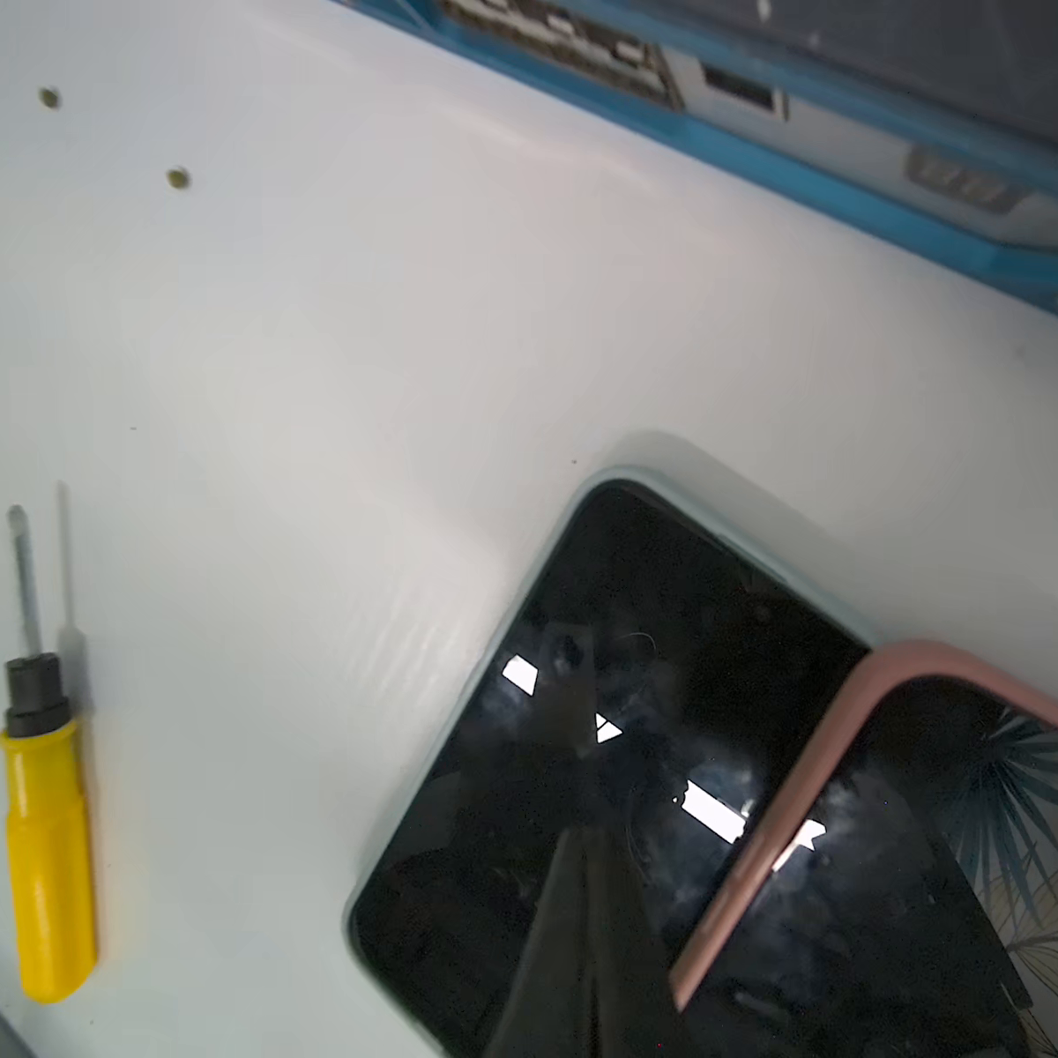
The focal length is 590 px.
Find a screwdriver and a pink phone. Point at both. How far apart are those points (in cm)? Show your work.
Screwdriver: at (40, 736), depth ≈ 19.1 cm
Pink phone: at (992, 887), depth ≈ 10.6 cm
Difference in the image plane ≈ 24.9 cm
Depth difference = 19.1 - 10.6 = 8.5 cm
Straight-line distance = √(difference in the image plane² + depth difference²) = √(24.9² + 8.5²) = 26.3 cm
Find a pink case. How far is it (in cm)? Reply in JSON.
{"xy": [897, 663], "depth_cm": 10.4}
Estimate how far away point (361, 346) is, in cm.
15.1
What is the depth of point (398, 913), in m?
0.153
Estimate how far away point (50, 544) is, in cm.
19.9
